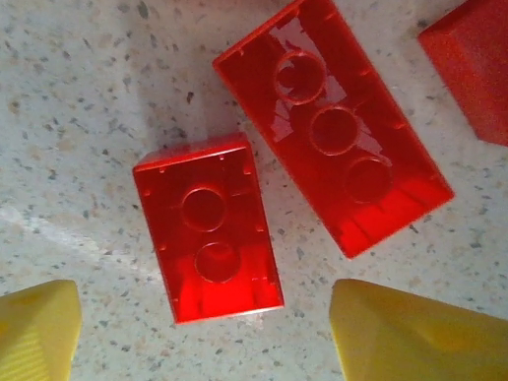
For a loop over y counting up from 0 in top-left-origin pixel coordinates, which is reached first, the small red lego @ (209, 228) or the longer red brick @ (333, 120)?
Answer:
the longer red brick
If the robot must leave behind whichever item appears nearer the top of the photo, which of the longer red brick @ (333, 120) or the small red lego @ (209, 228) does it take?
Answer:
the small red lego
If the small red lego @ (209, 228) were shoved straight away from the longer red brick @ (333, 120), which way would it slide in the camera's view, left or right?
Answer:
left
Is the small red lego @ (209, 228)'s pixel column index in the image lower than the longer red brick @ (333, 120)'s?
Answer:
yes
